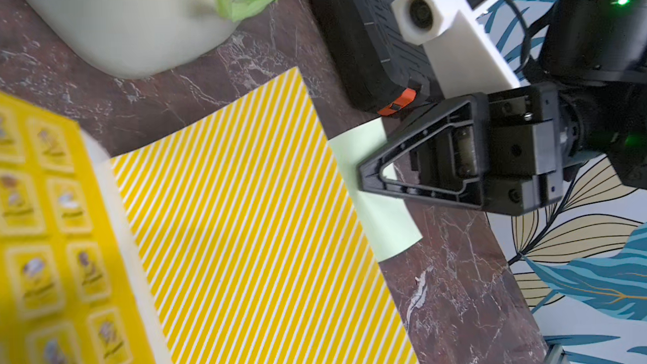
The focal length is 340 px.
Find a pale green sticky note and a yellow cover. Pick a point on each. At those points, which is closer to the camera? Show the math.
Pale green sticky note: at (390, 228), depth ≈ 20.8 cm
Yellow cover: at (289, 342), depth ≈ 17.4 cm
Compare the depths: 17.4 < 20.8
Closer: yellow cover
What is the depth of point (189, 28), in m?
0.243
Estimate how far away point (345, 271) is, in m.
0.179
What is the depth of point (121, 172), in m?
0.209
